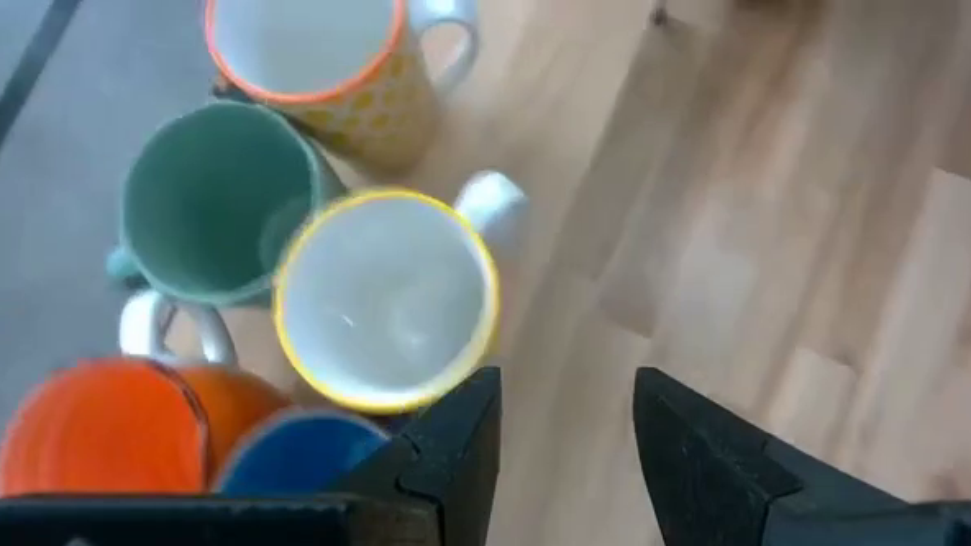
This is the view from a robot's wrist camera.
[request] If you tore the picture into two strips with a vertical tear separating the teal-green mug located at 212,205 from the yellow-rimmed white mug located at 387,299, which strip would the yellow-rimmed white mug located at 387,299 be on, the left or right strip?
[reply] right
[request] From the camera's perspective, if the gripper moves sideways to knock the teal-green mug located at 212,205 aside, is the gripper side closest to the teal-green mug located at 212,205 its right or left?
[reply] left
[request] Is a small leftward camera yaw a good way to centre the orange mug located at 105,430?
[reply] yes
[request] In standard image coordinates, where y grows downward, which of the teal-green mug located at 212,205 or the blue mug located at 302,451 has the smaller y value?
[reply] the teal-green mug
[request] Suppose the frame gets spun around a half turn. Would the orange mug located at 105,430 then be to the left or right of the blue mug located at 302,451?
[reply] right
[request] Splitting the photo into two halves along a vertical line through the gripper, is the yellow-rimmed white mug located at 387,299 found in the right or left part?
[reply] left
